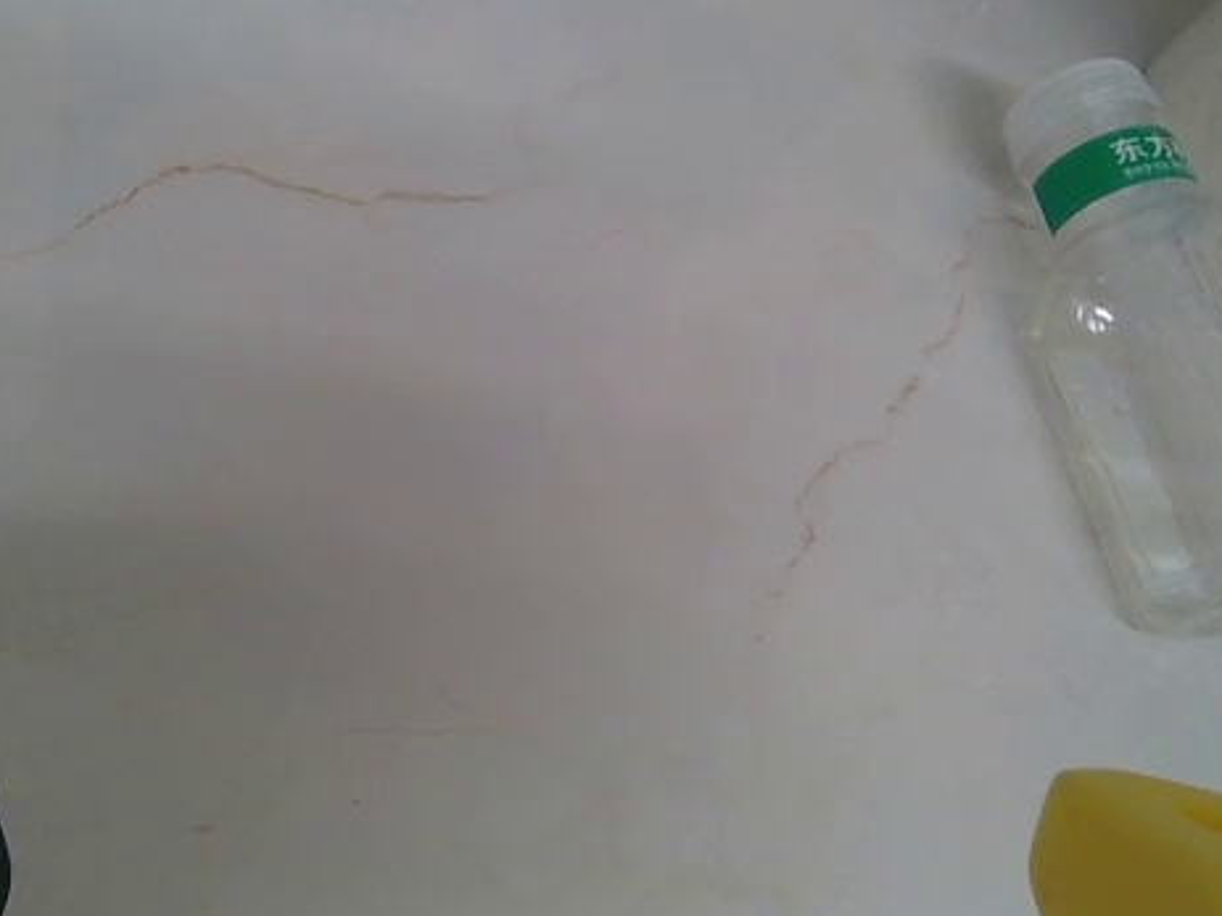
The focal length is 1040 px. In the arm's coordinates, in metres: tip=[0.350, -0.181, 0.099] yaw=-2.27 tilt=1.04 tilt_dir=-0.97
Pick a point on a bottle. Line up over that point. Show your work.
Bottle: at (1178, 336)
Where the gripper would land: (290, 914)
Gap right in the picture ~ 0.207 m
Gap up in the picture ~ 0.140 m
Picture right, in the arm's axes = (cos(yaw), sin(yaw)) = (cos(-2.27), sin(-2.27)) = (-0.644, -0.765)
Picture up, in the arm's axes = (-sin(yaw), cos(yaw)) = (0.765, -0.644)
Move = gap right * picture right + gap up * picture up = 0.207 * (-0.644, -0.765) + 0.140 * (0.765, -0.644) = (-0.026, -0.249) m
New position = tip + move = (0.350, -0.181) + (-0.026, -0.249) = (0.324, -0.430) m
Length of the move = sqrt((-0.026)**2 + (-0.249)**2) = 0.250 m
Already lined up (within 0.02 m)? 0.250 >= 0.02, so no
